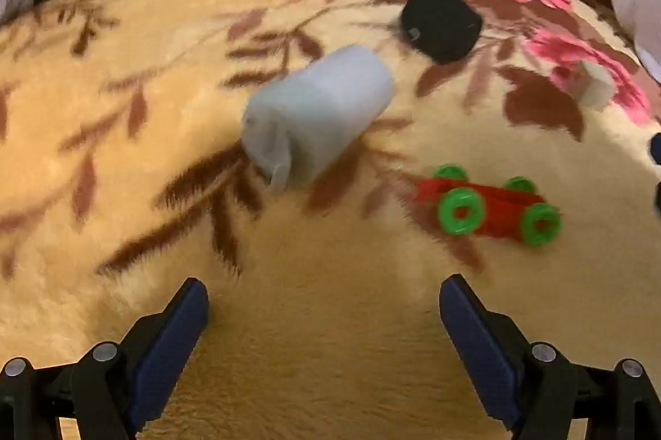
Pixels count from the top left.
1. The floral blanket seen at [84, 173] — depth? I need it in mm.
Approximately 168 millimeters.
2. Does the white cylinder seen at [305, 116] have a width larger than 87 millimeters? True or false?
False
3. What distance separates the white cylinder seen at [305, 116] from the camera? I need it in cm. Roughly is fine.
15 centimeters, roughly.
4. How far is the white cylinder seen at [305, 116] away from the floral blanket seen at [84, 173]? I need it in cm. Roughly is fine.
I get 13 centimeters.
